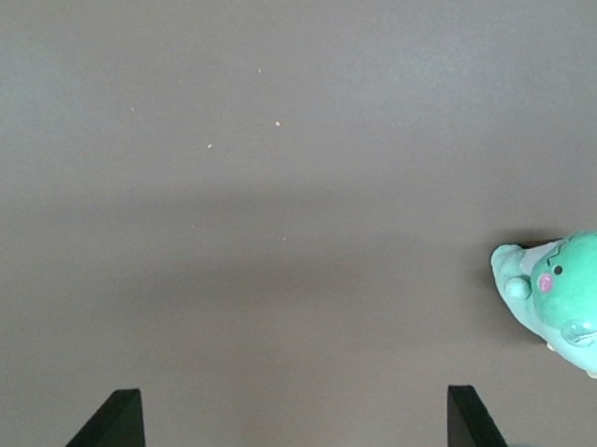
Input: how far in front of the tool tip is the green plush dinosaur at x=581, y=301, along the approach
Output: About 25.9 cm.
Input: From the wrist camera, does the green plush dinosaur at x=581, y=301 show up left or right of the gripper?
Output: Right.
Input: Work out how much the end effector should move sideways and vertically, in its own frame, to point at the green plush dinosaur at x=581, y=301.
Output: Right 22.3 cm, down 4.9 cm.
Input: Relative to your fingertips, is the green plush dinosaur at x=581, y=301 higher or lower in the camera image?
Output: Higher.
